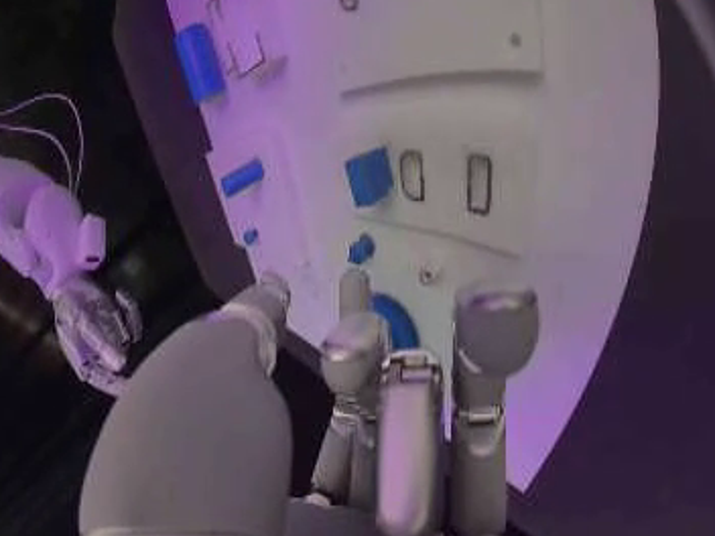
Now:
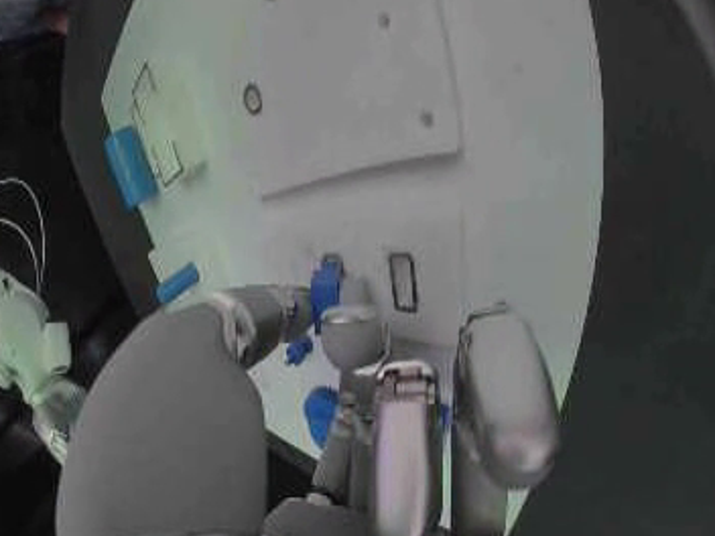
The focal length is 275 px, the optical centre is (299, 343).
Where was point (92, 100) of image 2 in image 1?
[155, 3]
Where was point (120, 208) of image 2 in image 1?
[181, 106]
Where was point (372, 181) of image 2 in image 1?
[458, 88]
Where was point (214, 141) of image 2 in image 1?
[298, 36]
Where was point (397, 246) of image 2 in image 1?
[477, 148]
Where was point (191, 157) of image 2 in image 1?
[273, 50]
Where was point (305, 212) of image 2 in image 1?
[388, 109]
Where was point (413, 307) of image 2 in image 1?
[485, 209]
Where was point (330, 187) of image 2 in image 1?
[416, 88]
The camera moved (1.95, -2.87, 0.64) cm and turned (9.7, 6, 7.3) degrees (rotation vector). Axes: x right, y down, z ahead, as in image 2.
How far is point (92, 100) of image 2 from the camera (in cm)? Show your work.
Same point in image 1: (155, 3)
Lens distortion: too large to triangulate
Depth by eye ≈ 24.4 cm
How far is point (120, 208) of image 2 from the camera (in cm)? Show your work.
Same point in image 1: (181, 106)
Lens distortion: too large to triangulate
Depth by eye ≈ 32.3 cm
